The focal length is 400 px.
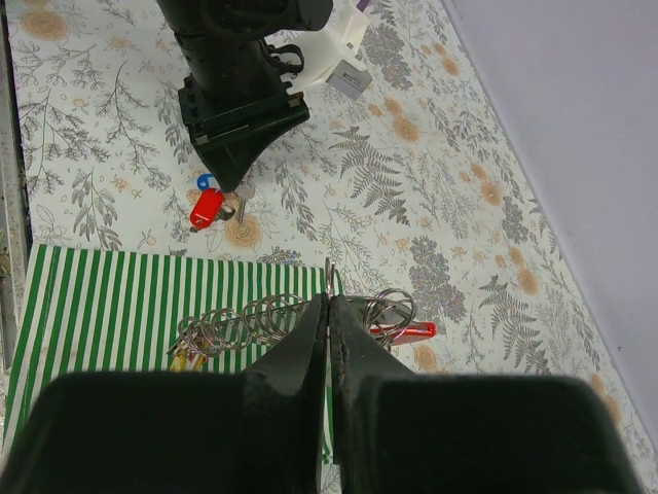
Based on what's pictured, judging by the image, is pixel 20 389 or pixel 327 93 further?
pixel 327 93

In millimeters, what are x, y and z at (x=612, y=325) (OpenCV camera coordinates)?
(449, 119, 639)

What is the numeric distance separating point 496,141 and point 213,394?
2.482 ft

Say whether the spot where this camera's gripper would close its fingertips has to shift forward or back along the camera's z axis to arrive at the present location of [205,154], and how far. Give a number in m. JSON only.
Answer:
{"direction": "forward", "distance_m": 0.197}

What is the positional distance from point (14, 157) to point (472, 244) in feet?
1.75

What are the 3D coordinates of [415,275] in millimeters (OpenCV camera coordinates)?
(104, 30, 504)

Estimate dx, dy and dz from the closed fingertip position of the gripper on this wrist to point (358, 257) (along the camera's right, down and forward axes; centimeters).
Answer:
(3.1, -1.1, 32.5)

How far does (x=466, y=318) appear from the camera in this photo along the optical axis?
1.689 ft

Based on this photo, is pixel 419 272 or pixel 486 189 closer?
pixel 419 272

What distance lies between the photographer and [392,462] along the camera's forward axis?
30 mm

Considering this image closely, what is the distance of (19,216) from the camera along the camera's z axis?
33.5 cm

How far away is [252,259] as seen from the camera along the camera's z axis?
41.4cm

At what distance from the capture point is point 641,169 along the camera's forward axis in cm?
57.8

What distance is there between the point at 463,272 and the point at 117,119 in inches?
17.62

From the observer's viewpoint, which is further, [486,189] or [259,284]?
[486,189]

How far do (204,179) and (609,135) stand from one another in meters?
0.59

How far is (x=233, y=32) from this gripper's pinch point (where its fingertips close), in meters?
0.20

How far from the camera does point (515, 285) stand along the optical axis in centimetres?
58.2

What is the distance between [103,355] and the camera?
1.046 ft

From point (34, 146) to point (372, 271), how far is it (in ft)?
1.17

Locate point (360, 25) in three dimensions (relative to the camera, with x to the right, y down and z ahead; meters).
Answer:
(0.023, -0.191, 0.337)

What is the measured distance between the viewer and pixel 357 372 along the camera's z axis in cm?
7.7

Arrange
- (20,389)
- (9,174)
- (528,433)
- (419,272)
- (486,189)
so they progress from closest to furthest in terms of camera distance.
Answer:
(528,433), (20,389), (9,174), (419,272), (486,189)

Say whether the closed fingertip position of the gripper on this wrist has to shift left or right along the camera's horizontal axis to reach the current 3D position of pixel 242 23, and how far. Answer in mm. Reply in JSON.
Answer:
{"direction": "left", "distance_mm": 55}

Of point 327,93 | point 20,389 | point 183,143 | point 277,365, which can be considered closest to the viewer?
point 277,365

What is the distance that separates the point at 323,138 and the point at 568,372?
0.47m

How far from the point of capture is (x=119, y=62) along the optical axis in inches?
16.91
